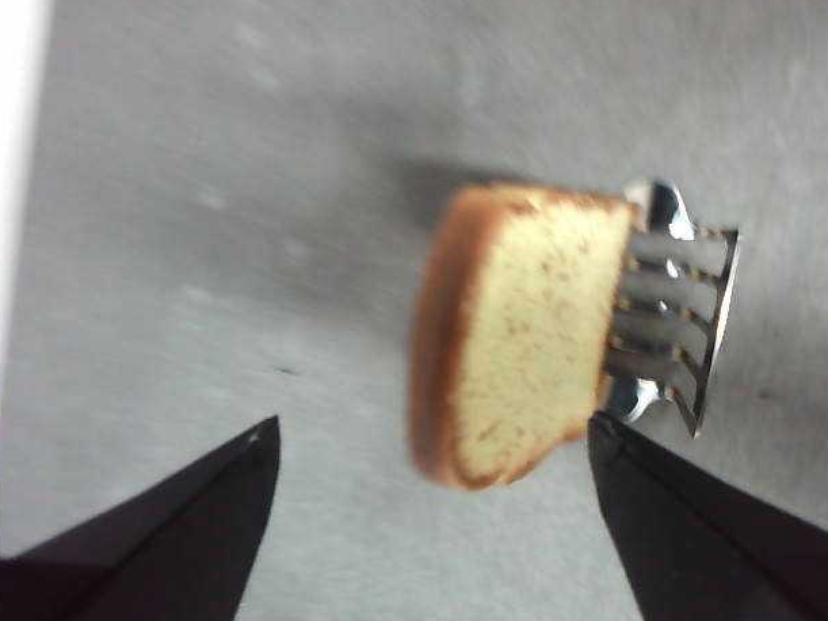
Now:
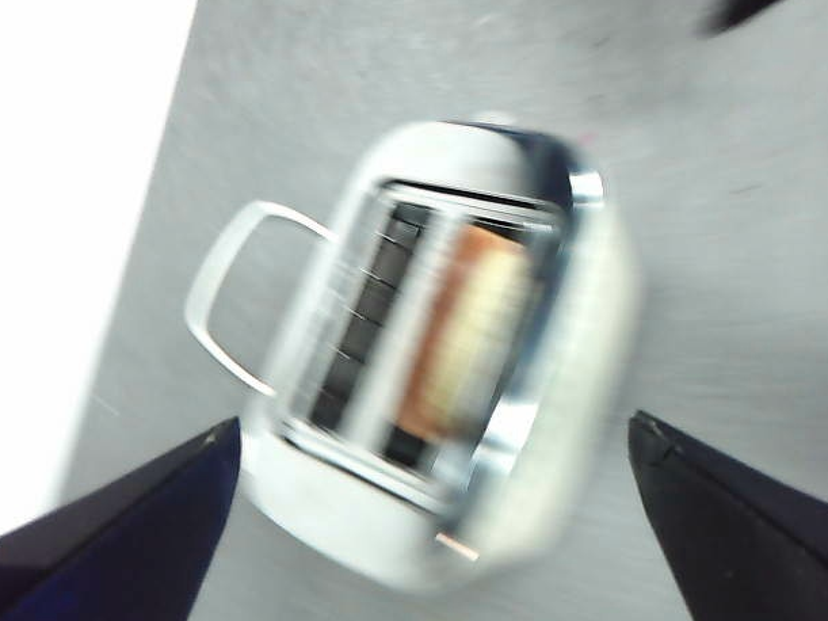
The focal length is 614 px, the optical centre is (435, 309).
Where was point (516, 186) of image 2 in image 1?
out of view
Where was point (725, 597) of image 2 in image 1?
on the gripper
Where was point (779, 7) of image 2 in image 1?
out of view
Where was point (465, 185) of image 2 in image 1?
out of view
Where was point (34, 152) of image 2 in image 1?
out of view
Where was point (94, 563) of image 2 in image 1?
on the gripper
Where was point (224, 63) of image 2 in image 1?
out of view
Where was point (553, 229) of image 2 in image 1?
out of view
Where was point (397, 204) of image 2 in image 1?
out of view
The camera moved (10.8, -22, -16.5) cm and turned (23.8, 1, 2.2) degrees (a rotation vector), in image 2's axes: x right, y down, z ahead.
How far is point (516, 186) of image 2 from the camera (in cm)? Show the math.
Match in image 1: out of view, so can't triangulate
Depth by eye: about 33.4 cm
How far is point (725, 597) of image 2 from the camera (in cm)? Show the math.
Match in image 1: it moves with the camera, so can't triangulate
Depth by eye: about 9.9 cm
